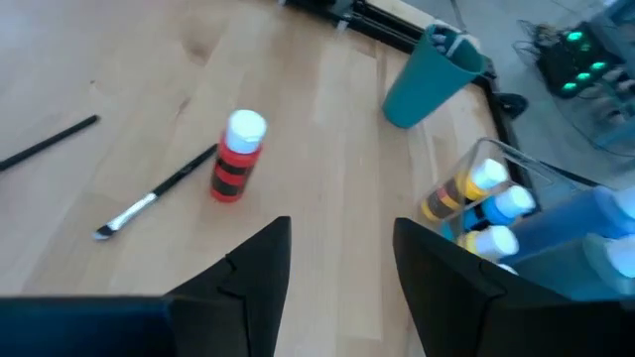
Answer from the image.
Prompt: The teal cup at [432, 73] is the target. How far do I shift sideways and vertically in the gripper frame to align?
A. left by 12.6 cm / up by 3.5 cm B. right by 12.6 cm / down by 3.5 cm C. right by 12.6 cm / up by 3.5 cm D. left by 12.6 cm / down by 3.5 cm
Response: C.

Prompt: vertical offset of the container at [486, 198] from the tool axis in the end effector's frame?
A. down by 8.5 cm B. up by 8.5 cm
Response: A.

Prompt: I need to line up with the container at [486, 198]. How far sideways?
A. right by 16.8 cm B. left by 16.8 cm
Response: A.

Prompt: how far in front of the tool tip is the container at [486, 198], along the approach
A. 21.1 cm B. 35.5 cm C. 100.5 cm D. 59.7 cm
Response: A.

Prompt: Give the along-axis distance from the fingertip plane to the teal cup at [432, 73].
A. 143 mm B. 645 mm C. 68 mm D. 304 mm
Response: D.

